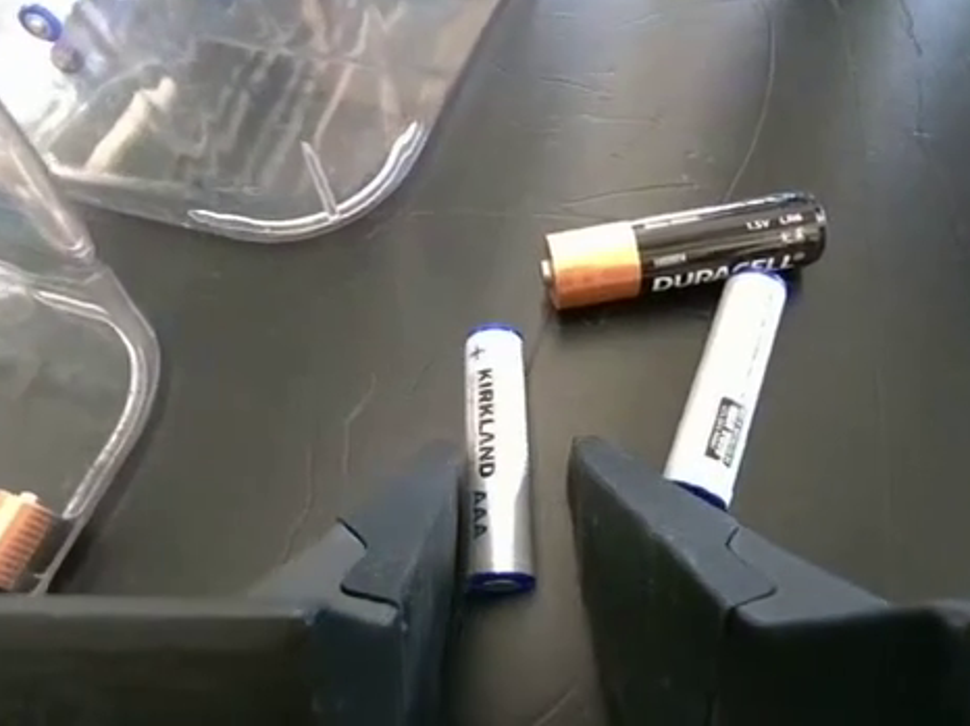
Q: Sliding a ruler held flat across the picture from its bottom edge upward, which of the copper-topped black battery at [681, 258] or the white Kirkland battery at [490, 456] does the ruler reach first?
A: The white Kirkland battery
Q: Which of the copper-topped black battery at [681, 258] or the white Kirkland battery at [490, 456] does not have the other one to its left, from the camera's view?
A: The white Kirkland battery
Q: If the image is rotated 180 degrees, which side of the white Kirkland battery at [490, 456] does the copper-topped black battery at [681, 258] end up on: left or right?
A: Left
